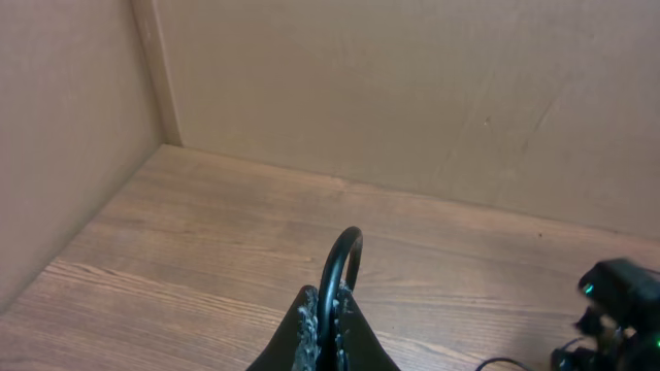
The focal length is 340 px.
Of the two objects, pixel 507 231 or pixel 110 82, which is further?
pixel 507 231

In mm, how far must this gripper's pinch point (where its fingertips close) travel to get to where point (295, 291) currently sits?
556

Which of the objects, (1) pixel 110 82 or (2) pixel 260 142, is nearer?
(1) pixel 110 82

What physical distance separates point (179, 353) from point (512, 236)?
0.716 m

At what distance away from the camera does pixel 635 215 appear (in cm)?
77.5

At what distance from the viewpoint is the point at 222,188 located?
2.622 feet

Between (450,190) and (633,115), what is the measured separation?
1.222 ft

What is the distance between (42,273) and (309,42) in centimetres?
65.5

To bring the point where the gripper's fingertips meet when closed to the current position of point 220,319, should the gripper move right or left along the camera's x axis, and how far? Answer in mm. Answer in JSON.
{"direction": "left", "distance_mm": 189}

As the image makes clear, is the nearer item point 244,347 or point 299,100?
point 244,347

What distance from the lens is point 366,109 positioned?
0.729 m

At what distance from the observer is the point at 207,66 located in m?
0.732

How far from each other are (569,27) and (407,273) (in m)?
0.520

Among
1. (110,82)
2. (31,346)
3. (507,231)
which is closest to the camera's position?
(31,346)

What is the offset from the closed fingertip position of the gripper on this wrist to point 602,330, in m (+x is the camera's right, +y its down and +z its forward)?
(0.384, 0.170, 0.372)

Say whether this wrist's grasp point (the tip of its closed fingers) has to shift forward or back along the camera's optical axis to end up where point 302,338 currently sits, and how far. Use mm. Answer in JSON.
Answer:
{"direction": "back", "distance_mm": 30}

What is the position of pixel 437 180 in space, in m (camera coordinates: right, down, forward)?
(0.259, -0.013, 0.815)

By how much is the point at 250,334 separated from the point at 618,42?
789 millimetres

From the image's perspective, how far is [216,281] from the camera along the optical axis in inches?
24.42

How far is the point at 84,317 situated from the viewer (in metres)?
0.550

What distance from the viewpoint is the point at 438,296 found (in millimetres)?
641

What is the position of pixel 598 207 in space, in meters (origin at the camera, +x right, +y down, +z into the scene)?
(0.628, 0.050, 0.779)

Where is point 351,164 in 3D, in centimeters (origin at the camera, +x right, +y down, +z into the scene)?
(4.9, -5.4, 83.1)

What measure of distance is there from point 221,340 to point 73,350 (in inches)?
8.68

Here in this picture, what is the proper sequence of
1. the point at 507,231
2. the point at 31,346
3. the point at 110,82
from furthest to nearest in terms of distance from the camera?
the point at 507,231
the point at 110,82
the point at 31,346

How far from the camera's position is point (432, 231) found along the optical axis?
2.496 ft

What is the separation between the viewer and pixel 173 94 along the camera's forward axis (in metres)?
0.796
